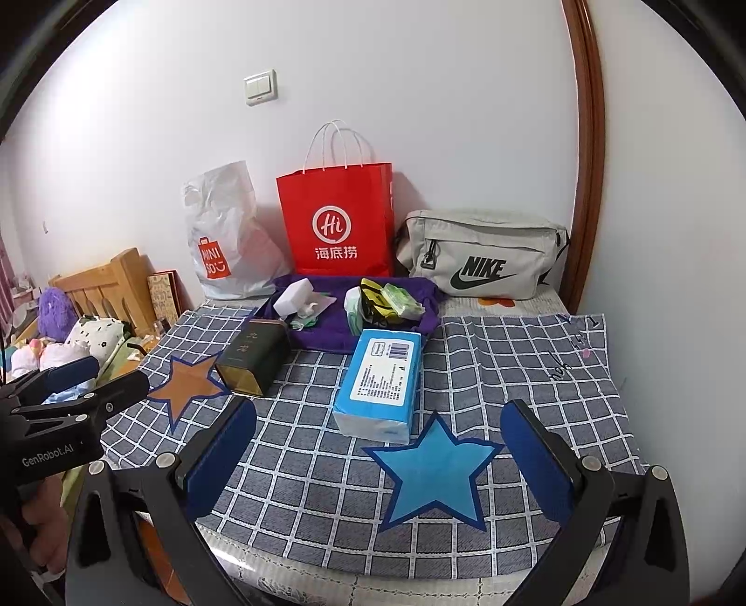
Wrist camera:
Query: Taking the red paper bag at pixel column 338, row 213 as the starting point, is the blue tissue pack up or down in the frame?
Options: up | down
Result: down
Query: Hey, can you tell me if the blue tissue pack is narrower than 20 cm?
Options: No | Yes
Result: Yes
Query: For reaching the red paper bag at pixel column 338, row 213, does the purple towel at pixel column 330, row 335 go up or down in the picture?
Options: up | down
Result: up
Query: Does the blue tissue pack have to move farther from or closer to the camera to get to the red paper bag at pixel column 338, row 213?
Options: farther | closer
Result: farther
